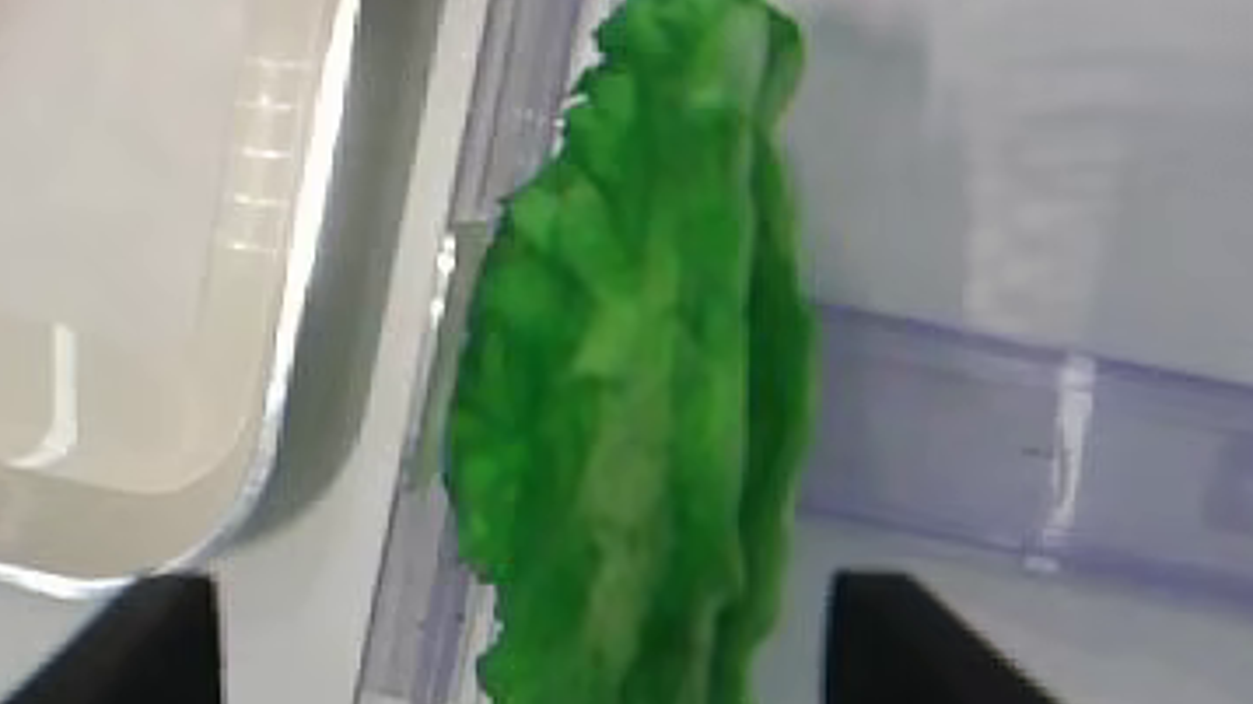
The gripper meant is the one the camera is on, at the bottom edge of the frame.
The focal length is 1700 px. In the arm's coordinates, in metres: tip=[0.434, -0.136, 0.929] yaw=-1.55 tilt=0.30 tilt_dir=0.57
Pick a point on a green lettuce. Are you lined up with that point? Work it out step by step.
Green lettuce: at (628, 460)
Spot straight below the gripper: (607, 499)
Offset right in the image ≈ 0.001 m
Offset up in the image ≈ 0.003 m
Image right, in the arm's axes = (cos(yaw), sin(yaw)) = (cos(-1.55), sin(-1.55)) = (0.021, -1.000)
Image up, in the arm's axes = (-sin(yaw), cos(yaw)) = (1.000, 0.021)
Move = offset right * image right + offset up * image up = 0.001 * (0.021, -1.000) + 0.003 * (1.000, 0.021) = (0.003, -0.001) m
Goal = tip + move = (0.434, -0.136) + (0.003, -0.001) = (0.437, -0.137) m
Distance to move = sqrt(0.003^2 + (-0.001)^2) = 0.003 m
Lined up (within 0.02 m)? 0.003 < 0.02, so yes
